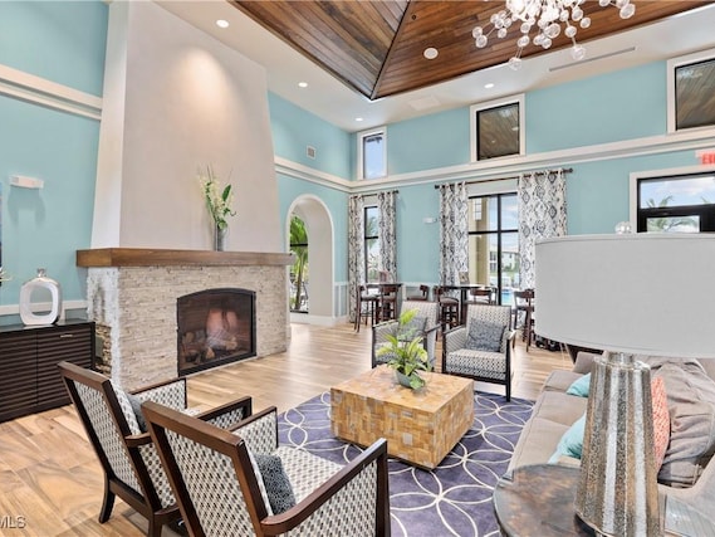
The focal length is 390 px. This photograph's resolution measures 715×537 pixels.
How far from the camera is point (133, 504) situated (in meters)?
1.91

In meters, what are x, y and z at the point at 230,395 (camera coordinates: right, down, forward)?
(-1.38, 1.37, 4.12)

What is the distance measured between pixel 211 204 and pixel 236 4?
2379 millimetres

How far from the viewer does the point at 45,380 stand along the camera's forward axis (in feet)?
11.9

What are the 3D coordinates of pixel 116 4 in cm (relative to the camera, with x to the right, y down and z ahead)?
(-285, -311, 442)

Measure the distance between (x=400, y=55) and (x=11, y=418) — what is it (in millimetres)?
6474

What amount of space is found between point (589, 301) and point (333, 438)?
2.66 metres

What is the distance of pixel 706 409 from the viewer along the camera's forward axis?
1.63m

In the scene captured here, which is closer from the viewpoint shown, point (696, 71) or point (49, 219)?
point (49, 219)

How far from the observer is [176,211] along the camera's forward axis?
4641mm

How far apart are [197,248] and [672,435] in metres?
4.75

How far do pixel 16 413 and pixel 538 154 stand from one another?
323 inches

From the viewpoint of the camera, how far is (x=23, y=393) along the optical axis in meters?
3.46

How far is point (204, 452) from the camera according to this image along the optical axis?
126 centimetres

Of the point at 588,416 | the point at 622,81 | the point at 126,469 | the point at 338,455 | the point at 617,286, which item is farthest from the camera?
the point at 622,81

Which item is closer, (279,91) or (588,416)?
(588,416)

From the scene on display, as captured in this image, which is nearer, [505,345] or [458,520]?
[458,520]

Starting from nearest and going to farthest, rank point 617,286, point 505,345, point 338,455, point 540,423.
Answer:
1. point 617,286
2. point 540,423
3. point 338,455
4. point 505,345

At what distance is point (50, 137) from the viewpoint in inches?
159

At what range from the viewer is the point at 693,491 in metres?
1.35

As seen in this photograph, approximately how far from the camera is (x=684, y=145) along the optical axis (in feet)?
20.1

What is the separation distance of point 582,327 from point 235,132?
5476 mm

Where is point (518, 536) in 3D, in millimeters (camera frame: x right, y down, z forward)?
(452, 755, 1111)
